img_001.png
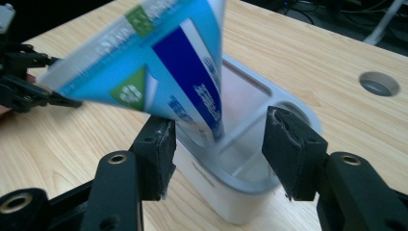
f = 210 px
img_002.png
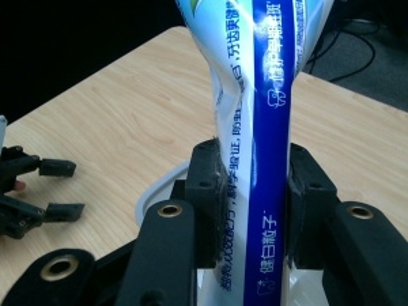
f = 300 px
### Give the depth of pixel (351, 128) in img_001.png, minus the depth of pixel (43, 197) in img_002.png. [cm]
-14cm

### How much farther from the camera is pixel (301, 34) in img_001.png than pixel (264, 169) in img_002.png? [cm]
28cm

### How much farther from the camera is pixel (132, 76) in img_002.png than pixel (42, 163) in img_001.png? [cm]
28cm

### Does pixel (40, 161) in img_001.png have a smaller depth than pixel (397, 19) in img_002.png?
yes

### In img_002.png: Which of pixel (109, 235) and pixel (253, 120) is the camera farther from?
pixel (109, 235)

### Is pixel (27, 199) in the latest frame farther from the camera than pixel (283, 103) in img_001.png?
yes

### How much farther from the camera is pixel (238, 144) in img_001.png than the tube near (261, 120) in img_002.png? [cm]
4cm

